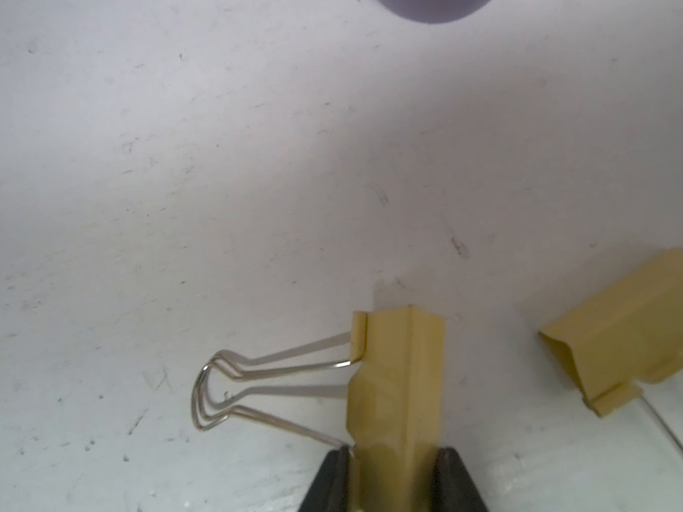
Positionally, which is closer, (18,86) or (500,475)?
(500,475)

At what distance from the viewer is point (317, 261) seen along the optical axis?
0.391 feet

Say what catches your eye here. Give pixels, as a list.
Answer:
- yellow clip (395, 386)

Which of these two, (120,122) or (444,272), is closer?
(444,272)

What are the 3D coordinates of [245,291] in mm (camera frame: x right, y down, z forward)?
(-32, 12, 122)

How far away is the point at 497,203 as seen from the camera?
0.362 feet

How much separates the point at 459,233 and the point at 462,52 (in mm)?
60

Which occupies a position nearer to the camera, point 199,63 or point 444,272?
point 444,272

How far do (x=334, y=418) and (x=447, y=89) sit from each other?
4.38 inches

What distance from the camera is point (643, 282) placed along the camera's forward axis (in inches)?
3.59

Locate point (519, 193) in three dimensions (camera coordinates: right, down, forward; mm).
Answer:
(60, -20, 109)

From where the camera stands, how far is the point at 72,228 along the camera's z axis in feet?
0.446

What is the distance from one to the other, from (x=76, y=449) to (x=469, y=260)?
0.145m

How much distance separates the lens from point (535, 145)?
0.110 m

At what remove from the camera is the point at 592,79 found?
0.357 ft

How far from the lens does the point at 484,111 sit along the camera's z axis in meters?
0.114

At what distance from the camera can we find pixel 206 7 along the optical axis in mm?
136

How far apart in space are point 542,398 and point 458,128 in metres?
0.088
